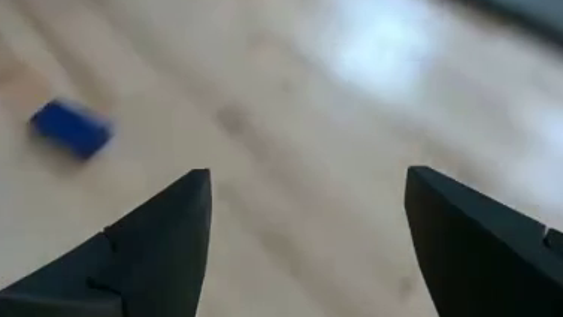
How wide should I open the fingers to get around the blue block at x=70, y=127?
approximately 0.039 m
